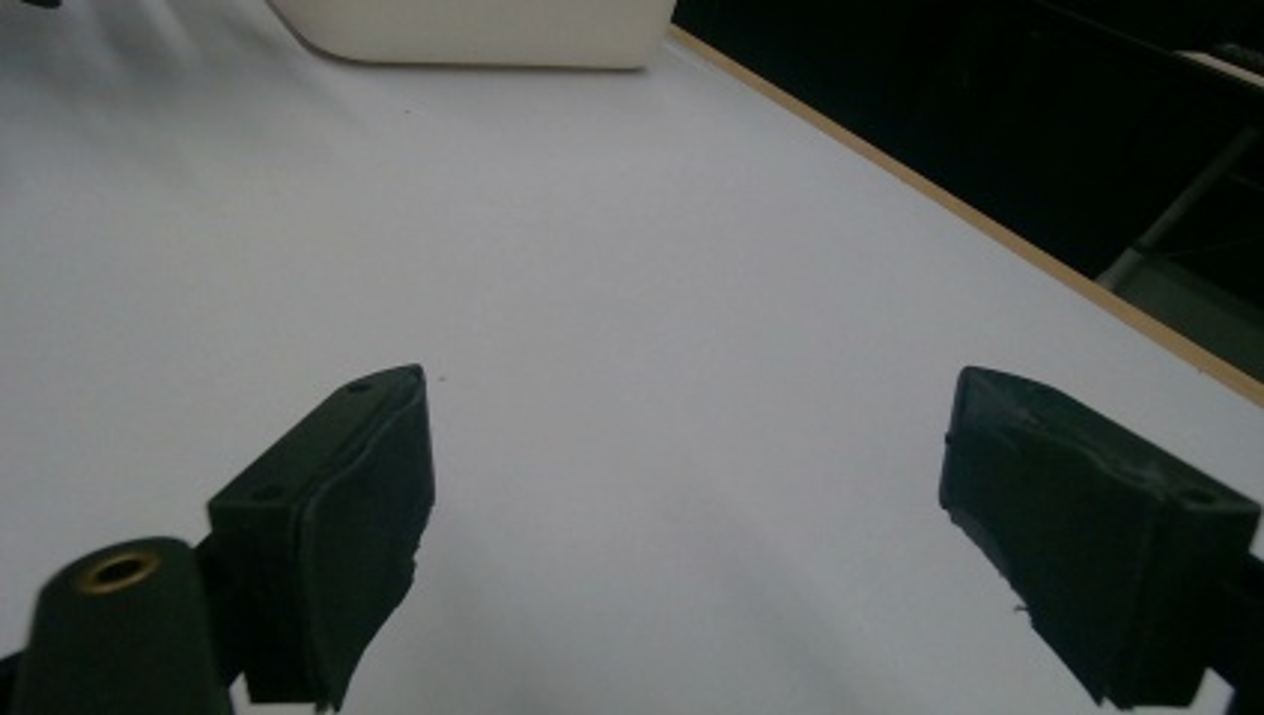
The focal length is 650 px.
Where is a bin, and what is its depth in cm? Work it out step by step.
Location: (478, 31)
Endpoints: (299, 35), (663, 35)
Apparent span = 663 - 299 = 364 px
Physical span ≈ 22.4 cm
Depth = focal length · physical span / apparent span = 650 · 22.4 / 364 = 40.0 cm
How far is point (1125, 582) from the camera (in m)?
0.067
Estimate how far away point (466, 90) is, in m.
0.357
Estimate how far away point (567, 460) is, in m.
0.187
